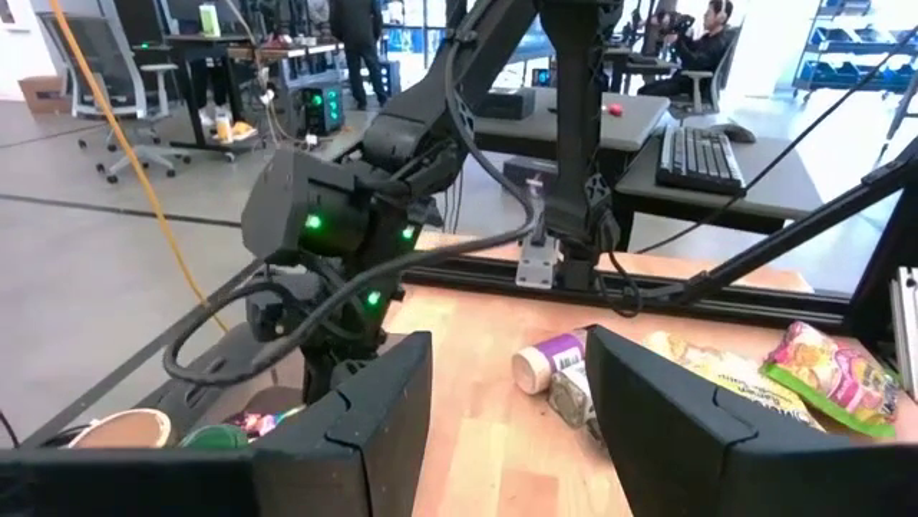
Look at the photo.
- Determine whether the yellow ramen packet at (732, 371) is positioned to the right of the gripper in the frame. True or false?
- true
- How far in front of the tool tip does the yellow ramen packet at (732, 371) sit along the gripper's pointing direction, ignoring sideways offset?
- ~29.0 cm
